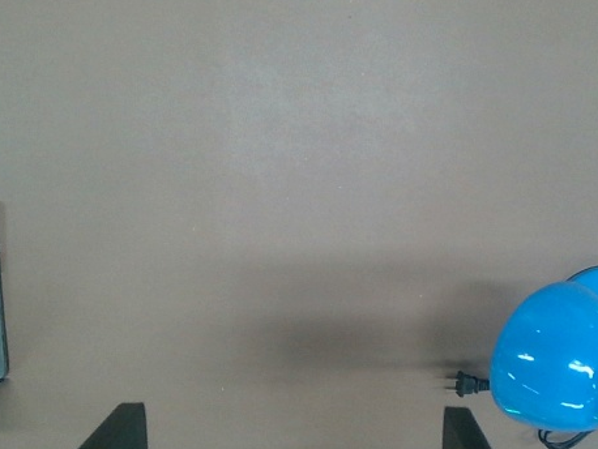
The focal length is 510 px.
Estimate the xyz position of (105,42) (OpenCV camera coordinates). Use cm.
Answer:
(-20.9, -19.7, 56.4)

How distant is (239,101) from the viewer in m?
0.559

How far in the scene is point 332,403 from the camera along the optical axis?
1.935 feet

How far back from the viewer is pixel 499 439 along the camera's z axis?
578mm

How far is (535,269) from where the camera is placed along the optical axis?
0.554 metres

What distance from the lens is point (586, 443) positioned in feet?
1.872

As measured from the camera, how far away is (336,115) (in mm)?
553

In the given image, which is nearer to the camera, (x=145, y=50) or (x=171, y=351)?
(x=145, y=50)

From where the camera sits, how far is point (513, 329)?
35.0 centimetres

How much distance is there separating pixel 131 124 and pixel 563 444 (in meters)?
0.620

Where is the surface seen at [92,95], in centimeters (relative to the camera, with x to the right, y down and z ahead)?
(-22.6, -14.1, 57.1)

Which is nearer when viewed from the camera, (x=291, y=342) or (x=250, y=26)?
(x=250, y=26)

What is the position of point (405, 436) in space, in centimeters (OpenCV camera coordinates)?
(12.7, 25.3, 58.7)

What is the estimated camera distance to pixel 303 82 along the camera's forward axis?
1.809 ft

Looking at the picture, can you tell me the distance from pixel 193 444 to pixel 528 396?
1.368 ft

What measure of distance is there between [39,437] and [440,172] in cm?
56.9

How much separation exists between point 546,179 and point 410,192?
15.1 cm

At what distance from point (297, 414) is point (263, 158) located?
30.1cm

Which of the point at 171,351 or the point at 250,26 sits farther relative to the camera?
the point at 171,351

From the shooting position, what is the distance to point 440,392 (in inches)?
22.77

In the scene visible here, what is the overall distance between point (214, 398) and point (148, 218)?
224 millimetres
